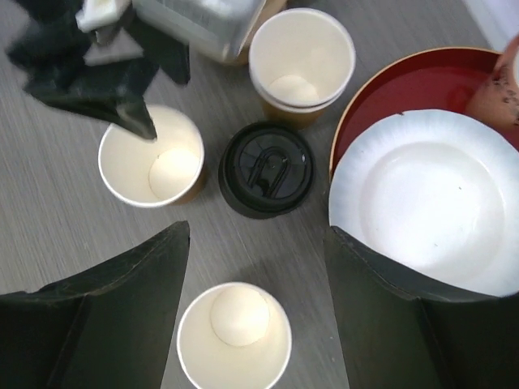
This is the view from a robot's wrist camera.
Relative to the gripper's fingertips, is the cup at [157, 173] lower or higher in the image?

higher

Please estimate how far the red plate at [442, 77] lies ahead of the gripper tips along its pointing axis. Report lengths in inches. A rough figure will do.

10 in

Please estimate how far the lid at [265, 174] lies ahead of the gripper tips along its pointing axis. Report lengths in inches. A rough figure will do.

5 in

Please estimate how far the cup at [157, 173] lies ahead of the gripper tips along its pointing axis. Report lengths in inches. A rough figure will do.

6 in

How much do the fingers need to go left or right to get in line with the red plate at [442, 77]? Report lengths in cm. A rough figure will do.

right: 21 cm

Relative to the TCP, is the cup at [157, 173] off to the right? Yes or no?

no

